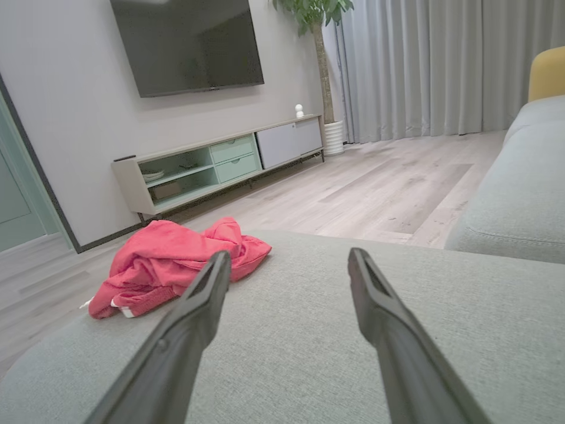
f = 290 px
Query: How far are the spot at pixel x=264, y=207 and the spot at pixel x=359, y=187 from each other, in metres? Tell me briefly.
Result: 0.68 m
Query: Guess how far the spot at pixel x=211, y=42 is from the lens. (Unit: metres) Tell me briefly.
Result: 2.42 m or so.
Query: From the camera's viewpoint, is the spot at pixel x=359, y=187 closer in than the garment at x=172, y=261? Write 1 for yes and 0 for no.
Result: 0
Query: Roughly how far is the spot at pixel x=423, y=100 from the garment at x=172, y=261 in the actual scene, in metres? Tell me briefly.
Result: Close to 3.68 m.
